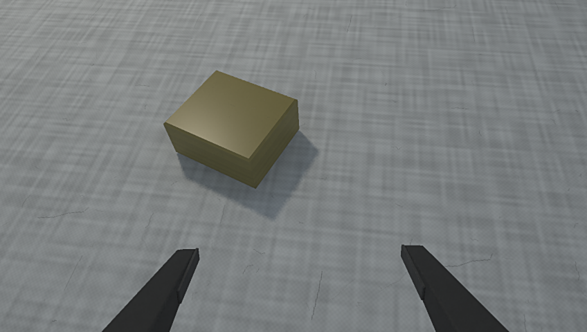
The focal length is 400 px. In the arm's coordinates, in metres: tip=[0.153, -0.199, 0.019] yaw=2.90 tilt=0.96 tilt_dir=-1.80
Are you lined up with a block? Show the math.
Block: pixel (234, 127)
Where the gripper would land, going straight down: (306, 329)
Error right in the picture ≈ -0.041 m
Error up in the picture ≈ 0.110 m
Picture right, in the arm's axes = (cos(yaw), sin(yaw)) = (cos(2.90), sin(2.90)) = (-0.971, 0.239)
Picture up, in the arm's axes = (-sin(yaw), cos(yaw)) = (-0.239, -0.971)
Move = error right × picture right + error up × picture up = -0.041 × (-0.971, 0.239) + 0.110 × (-0.239, -0.971) = (0.014, -0.117) m
Goal = tip + move = (0.153, -0.199) + (0.014, -0.117) = (0.167, -0.316) m
Distance to move = √(0.014² + (-0.117)²) = 0.118 m
Lined up (within 0.02 m)? 0.118 ≥ 0.02, so no
